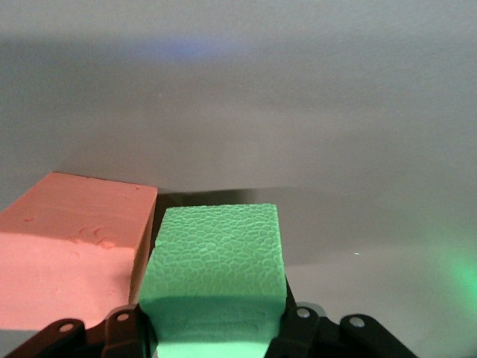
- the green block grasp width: 57 mm
